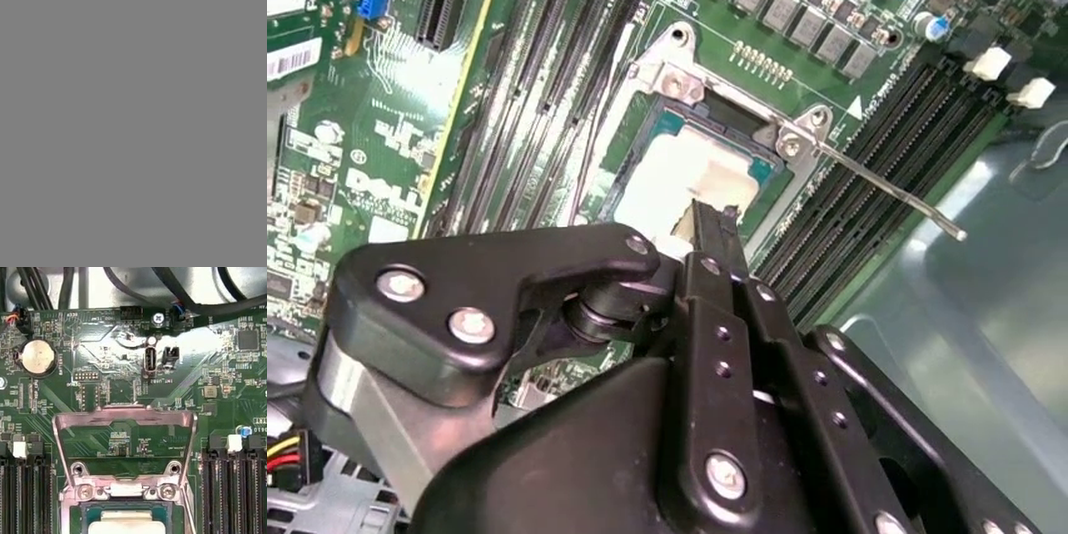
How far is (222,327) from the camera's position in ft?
0.674

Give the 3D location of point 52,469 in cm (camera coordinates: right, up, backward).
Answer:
(-4.7, -4.0, -19.1)

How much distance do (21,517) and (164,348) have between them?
0.127 m

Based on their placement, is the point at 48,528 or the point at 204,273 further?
the point at 204,273

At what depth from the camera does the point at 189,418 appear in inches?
7.75

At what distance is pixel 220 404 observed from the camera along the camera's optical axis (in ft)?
0.652

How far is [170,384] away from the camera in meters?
0.200

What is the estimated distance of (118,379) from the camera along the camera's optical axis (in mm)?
200

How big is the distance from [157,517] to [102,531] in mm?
32

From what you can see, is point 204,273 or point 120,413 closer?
point 120,413

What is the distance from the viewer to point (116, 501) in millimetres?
185

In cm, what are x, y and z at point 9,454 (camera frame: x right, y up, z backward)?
(-6.8, -3.0, -18.0)

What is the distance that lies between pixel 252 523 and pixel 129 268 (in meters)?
0.172

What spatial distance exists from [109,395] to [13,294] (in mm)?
97

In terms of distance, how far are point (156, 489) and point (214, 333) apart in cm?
9.6

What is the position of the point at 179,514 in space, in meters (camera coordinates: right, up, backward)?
(0.026, -0.064, -0.187)

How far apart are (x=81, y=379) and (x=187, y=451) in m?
0.075

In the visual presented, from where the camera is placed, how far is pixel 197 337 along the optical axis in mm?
204

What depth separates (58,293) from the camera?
224 millimetres

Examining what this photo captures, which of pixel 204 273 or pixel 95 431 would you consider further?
pixel 204 273

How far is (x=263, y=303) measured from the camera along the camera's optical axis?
20.2 centimetres
